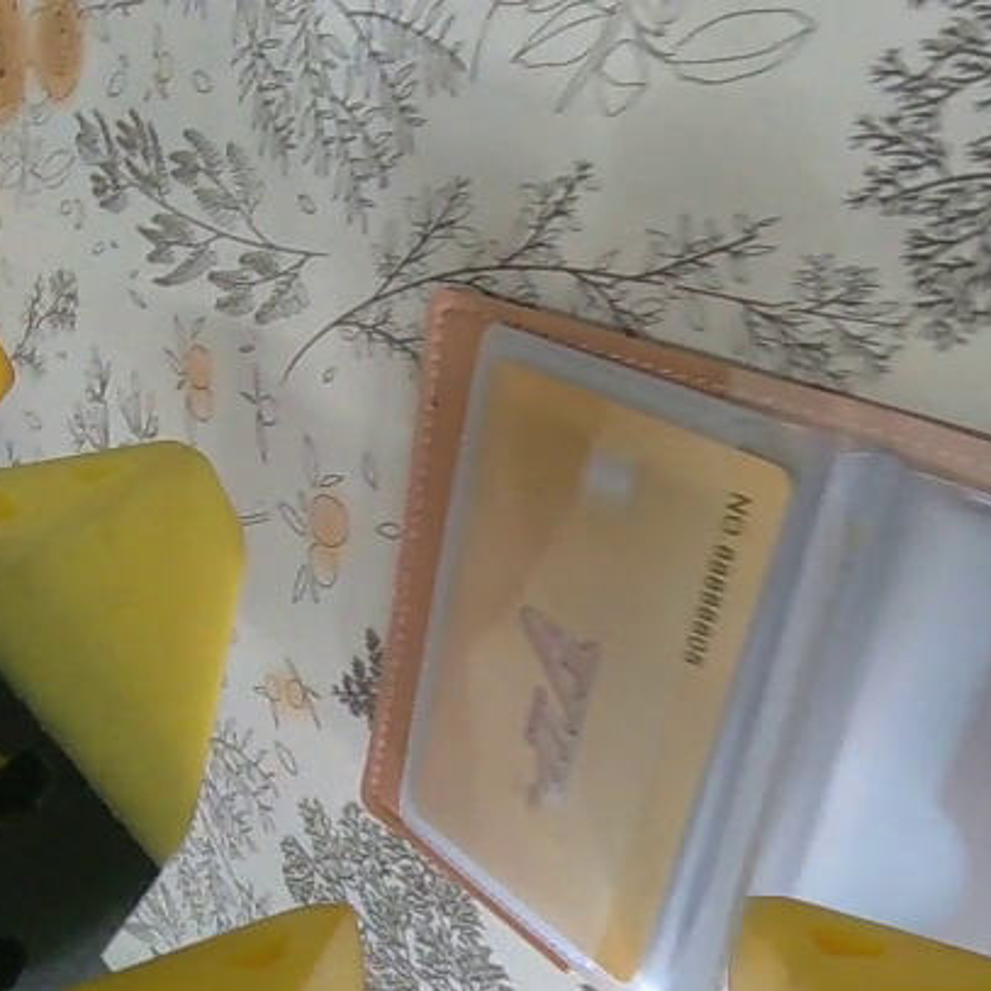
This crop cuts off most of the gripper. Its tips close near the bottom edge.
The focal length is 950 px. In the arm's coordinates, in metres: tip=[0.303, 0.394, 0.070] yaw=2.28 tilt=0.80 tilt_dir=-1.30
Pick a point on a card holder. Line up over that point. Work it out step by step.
Card holder: pixel (741, 631)
Where the gripper would land: (808, 796)
Gap right in the image ≈ -0.011 m
Gap up in the image ≈ 0.023 m
Image right, in the arm's axes = (cos(yaw), sin(yaw)) = (cos(2.28), sin(2.28)) = (-0.651, 0.759)
Image up, in the arm's axes = (-sin(yaw), cos(yaw)) = (-0.759, -0.651)
Move = gap right × image right + gap up × image up = -0.011 × (-0.651, 0.759) + 0.023 × (-0.759, -0.651) = (-0.010, -0.023) m
Target = tip + move = (0.303, 0.394) + (-0.010, -0.023) = (0.293, 0.371) m
Distance to move = √((-0.010)² + (-0.023)²) = 0.025 m
Lined up already (within 0.02 m)? 0.025 ≥ 0.02, so no
